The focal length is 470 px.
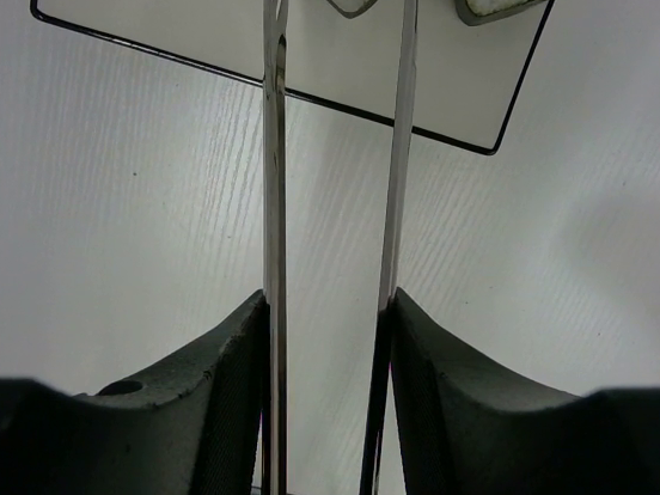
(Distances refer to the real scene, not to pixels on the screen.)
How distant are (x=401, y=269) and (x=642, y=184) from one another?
138 millimetres

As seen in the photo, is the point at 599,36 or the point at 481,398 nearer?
the point at 481,398

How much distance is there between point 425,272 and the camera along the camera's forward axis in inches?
10.62

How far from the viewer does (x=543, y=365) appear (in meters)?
0.30

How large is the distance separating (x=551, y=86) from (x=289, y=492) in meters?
0.31

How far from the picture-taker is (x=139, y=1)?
0.690 feet

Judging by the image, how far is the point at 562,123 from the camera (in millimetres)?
237

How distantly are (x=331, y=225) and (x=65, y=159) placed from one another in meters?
0.14

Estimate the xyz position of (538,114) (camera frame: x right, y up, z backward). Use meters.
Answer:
(0.106, 0.068, -0.235)

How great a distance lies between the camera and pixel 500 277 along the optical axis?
0.27m

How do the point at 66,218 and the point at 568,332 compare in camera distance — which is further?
the point at 568,332

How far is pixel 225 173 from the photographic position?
0.25 metres

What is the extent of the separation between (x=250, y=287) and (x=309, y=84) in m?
0.12

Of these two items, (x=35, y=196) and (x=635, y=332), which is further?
(x=635, y=332)

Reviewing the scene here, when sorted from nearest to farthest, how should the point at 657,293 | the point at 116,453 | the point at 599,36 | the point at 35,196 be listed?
the point at 116,453
the point at 599,36
the point at 35,196
the point at 657,293

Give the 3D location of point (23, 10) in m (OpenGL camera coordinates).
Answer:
(-0.144, 0.111, -0.215)

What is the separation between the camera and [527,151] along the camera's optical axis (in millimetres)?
242

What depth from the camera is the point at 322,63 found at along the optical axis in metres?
0.22

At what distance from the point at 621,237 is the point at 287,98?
19.9 centimetres

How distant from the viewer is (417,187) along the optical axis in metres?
0.25

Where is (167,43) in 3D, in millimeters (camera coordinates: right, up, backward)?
(-76, 96, -218)

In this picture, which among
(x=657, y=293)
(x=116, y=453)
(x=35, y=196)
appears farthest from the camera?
(x=657, y=293)

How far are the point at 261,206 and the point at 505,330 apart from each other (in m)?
0.17
